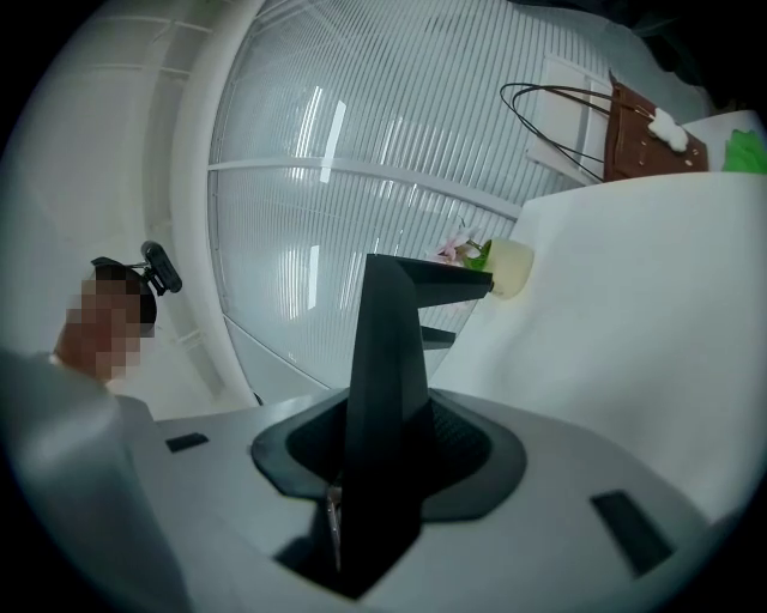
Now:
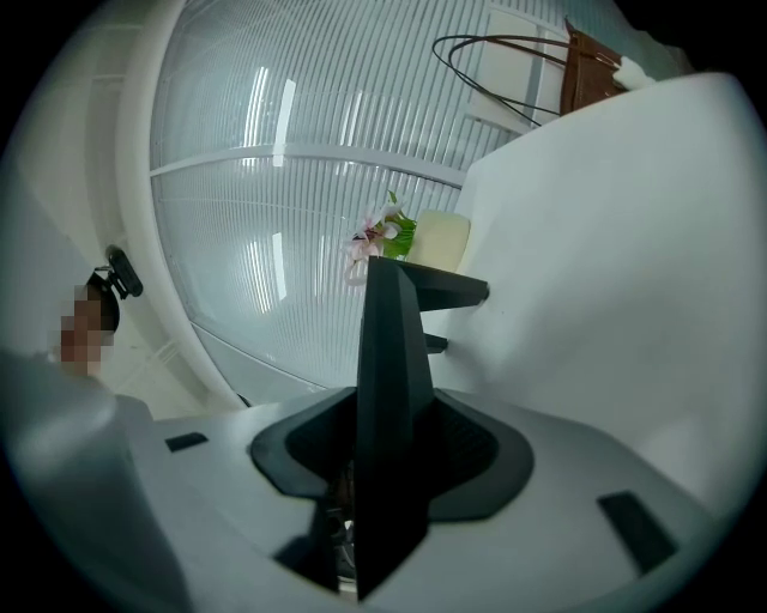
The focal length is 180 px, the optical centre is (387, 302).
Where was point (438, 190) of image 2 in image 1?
[494, 220]
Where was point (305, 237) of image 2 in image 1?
[360, 249]
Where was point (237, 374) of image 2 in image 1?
[257, 371]
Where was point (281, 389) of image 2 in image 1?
[299, 394]
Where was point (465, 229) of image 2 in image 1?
[529, 257]
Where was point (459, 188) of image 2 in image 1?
[514, 220]
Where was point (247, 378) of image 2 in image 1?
[266, 377]
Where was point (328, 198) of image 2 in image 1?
[390, 215]
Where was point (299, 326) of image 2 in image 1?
[336, 333]
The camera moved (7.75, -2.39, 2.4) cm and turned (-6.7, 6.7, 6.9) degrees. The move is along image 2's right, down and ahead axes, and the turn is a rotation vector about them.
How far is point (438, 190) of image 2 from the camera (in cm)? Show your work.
Same point in image 1: (494, 220)
Lens distortion: too large to triangulate
Estimated depth ≈ 38.7 cm
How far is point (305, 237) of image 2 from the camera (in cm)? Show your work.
Same point in image 1: (360, 249)
Lens distortion: too large to triangulate
Estimated depth ≈ 51.1 cm
